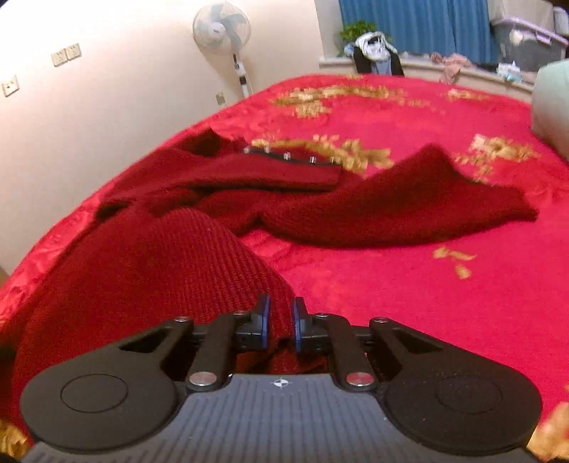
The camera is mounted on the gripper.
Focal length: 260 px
Find the difference in distance from the camera, the standing fan @ x=221, y=29 versus the blanket @ x=409, y=292.
114.2 cm
Find the difference in distance from the camera, pixel x=480, y=238 versus pixel x=478, y=367.
19.8 cm
Find the difference in distance from the camera, pixel x=169, y=31 versus pixel x=448, y=212.
102.1 cm
Find the difference in distance from the camera, pixel x=383, y=36 versus pixel x=453, y=126.
83.6 cm
Looking at this photo, what's the depth of pixel x=94, y=179?
121.2 cm
